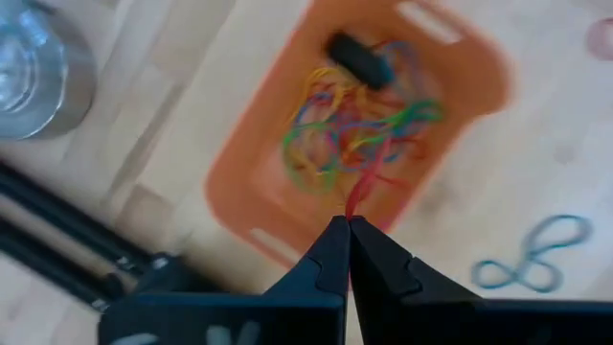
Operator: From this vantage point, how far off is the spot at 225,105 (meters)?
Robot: 0.289 meters
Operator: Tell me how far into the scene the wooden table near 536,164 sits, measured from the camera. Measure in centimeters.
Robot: 28.3 centimeters
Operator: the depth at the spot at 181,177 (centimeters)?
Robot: 30.1 centimeters
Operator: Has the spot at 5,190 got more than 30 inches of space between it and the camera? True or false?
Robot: false
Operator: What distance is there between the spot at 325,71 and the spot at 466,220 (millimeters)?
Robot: 193 millimeters
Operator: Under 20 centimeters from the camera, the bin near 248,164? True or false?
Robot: false
